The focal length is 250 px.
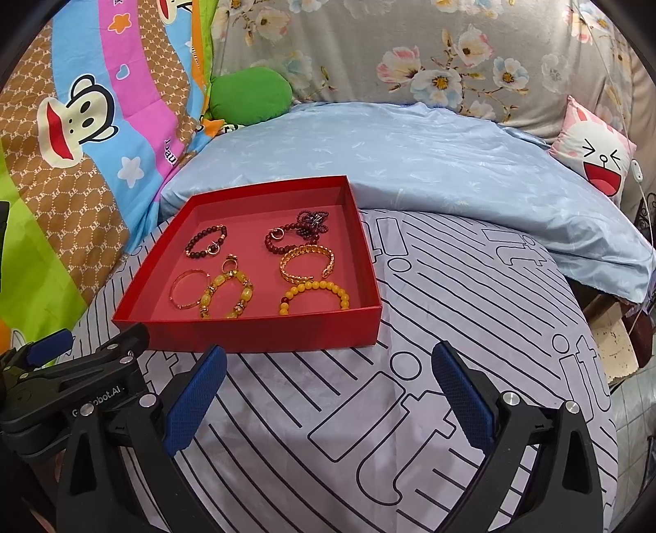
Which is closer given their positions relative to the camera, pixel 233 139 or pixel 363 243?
pixel 363 243

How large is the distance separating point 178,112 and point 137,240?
336 millimetres

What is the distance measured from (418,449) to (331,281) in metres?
0.17

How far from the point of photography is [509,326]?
7.79 inches

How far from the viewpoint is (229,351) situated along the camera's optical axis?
0.20 m

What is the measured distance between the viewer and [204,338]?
0.601ft

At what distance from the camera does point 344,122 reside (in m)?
0.68

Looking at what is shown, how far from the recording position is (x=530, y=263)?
0.26 meters

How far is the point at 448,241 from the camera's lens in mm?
295

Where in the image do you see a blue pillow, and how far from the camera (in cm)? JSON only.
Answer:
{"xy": [410, 172], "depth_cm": 38.1}

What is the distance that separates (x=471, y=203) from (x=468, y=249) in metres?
0.09

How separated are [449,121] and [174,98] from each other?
88.9cm

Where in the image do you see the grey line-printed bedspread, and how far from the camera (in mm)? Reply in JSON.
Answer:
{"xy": [472, 328], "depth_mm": 203}

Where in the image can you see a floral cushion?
[410, 53]

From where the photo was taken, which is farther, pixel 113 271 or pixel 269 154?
pixel 269 154

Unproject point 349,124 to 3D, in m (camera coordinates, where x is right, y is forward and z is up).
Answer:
(0.059, 0.647, 0.440)

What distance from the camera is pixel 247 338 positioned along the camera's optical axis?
184 millimetres

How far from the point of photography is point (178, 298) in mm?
252

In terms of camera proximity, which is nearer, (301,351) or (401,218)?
(301,351)

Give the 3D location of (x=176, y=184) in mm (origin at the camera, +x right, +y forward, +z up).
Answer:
(-302, 416, 181)

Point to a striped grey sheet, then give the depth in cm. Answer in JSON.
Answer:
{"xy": [410, 328], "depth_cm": 21.1}
